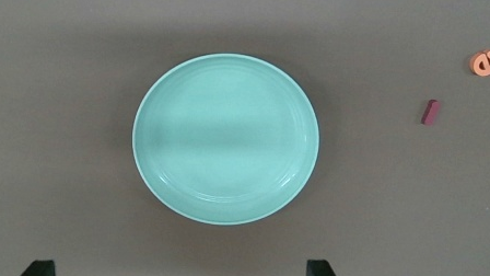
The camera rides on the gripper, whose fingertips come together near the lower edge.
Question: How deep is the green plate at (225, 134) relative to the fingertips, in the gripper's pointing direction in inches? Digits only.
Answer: 12.0

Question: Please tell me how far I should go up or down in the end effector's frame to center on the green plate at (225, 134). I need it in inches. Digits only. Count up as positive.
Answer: 0.3

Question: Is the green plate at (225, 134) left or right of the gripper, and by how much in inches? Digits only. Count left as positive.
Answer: -1.1

